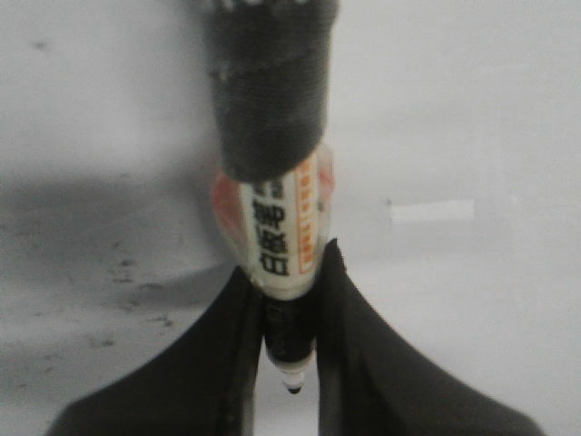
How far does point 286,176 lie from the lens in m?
0.08

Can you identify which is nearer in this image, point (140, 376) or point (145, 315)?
point (140, 376)

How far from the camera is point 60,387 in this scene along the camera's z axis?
0.536ft

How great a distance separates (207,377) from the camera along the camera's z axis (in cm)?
6.9

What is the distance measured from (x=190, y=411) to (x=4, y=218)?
0.09 metres

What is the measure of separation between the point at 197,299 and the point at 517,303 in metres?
0.11

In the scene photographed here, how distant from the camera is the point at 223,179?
10.0 cm

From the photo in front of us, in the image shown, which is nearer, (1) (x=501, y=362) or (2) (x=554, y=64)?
(2) (x=554, y=64)

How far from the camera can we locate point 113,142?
0.347ft

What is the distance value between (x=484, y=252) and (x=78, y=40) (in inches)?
4.77

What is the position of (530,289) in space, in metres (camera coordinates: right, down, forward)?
(0.078, 0.030, 0.147)

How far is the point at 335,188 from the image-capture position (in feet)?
0.39

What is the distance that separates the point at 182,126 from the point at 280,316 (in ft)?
0.17

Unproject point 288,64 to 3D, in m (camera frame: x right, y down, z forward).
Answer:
(-0.001, -0.023, 0.076)

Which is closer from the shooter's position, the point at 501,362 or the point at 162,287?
the point at 162,287

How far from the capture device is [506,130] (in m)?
0.11

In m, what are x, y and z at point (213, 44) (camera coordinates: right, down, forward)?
(-0.013, -0.025, 0.074)

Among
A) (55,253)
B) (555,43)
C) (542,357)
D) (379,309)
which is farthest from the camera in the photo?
(542,357)

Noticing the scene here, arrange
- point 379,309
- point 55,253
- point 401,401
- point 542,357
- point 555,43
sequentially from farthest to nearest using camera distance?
point 542,357, point 379,309, point 55,253, point 555,43, point 401,401

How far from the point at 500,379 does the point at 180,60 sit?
0.17 m

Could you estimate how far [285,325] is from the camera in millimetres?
107

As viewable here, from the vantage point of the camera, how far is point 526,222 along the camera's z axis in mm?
130

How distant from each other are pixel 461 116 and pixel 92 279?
112 mm
